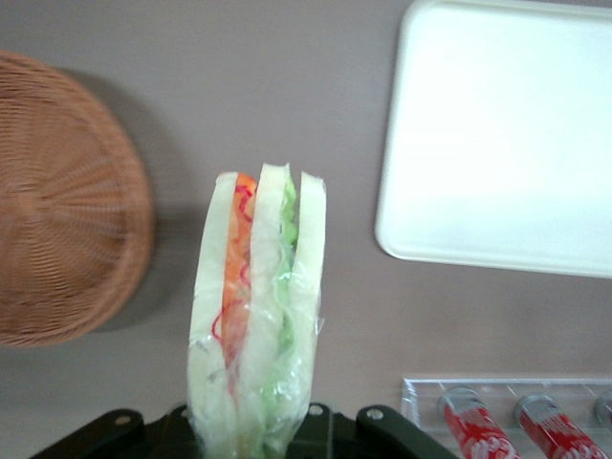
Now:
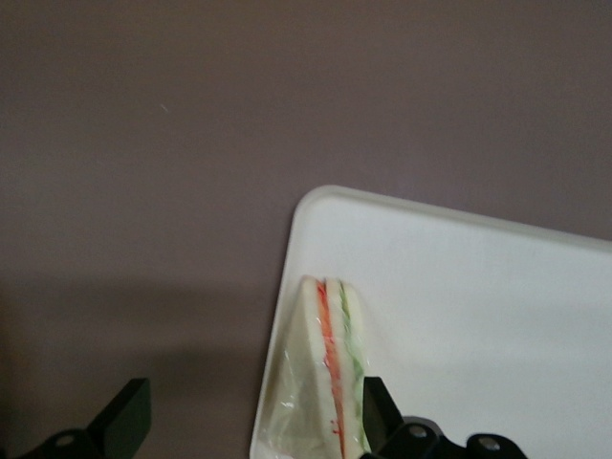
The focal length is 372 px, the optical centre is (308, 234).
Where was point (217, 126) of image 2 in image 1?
out of view
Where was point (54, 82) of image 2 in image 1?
out of view
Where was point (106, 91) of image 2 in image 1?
out of view
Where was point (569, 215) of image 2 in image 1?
out of view
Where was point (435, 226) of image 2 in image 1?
[537, 31]
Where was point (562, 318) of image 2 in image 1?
out of view
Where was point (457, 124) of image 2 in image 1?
out of view
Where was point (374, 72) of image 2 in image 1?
out of view
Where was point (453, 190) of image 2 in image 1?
out of view
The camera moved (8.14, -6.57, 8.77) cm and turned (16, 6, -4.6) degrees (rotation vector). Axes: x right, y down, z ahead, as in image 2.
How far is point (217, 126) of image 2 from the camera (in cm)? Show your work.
In image 1: out of view, so can't triangulate
Depth by eye: about 33.1 cm
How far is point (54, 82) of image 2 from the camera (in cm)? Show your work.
In image 1: out of view, so can't triangulate
Depth by eye: about 32.0 cm
